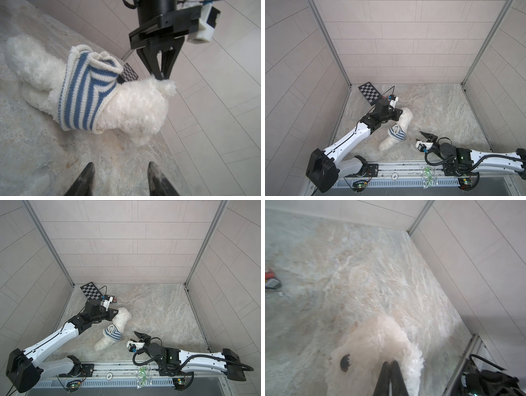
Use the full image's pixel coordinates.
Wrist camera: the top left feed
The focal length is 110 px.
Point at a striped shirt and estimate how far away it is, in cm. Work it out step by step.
Pixel: (83, 95)
Endpoints: (63, 84), (113, 96)
Size in the image = sqrt((113 - 63)^2 + (96 - 84)^2) = 51 px
Physical size ≈ 7.5 cm
Depth = focal length * physical size / size in the image = 110 * 7.5 / 51 = 16.2 cm
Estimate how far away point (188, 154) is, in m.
0.60
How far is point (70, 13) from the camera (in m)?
0.54
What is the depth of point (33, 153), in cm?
20.2
